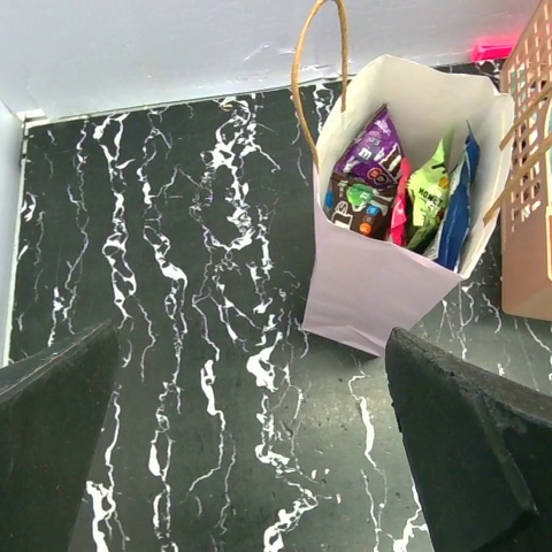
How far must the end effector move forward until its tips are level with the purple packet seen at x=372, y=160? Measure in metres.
0.220 metres
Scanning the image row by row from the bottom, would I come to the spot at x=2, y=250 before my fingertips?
no
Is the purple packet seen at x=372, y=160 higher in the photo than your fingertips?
yes
